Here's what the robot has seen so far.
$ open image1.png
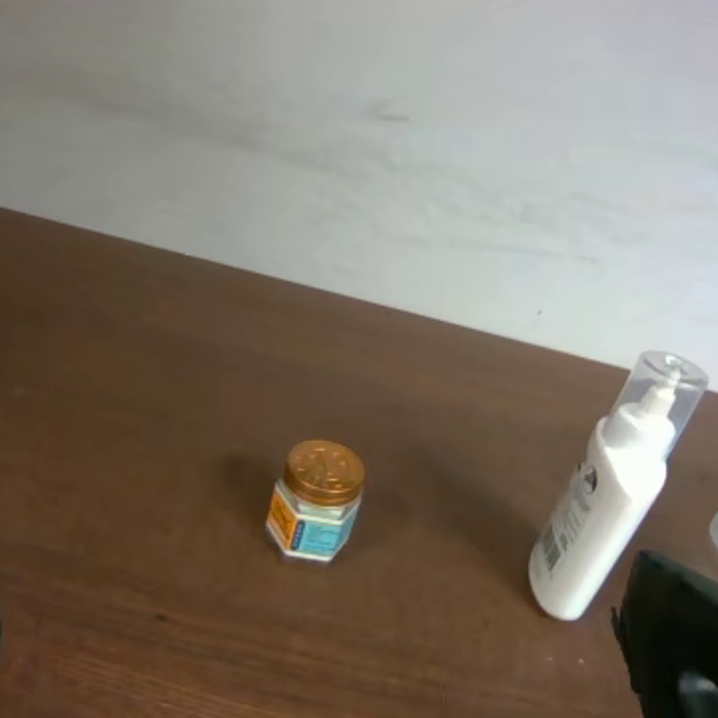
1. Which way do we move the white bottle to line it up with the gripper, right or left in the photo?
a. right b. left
b
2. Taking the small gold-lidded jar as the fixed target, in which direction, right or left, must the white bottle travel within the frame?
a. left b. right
a
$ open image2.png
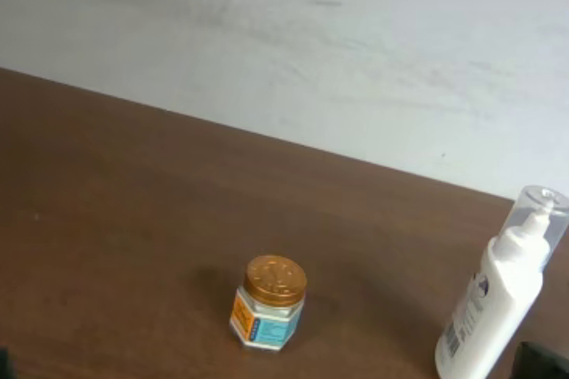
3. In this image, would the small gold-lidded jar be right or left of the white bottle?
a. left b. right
a
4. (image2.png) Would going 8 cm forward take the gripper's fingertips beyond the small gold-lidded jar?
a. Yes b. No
b
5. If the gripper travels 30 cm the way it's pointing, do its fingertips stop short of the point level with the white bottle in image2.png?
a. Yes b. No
b
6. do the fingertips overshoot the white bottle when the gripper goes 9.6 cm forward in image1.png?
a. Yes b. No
b
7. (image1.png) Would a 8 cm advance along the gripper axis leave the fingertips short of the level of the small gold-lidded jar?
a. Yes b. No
a
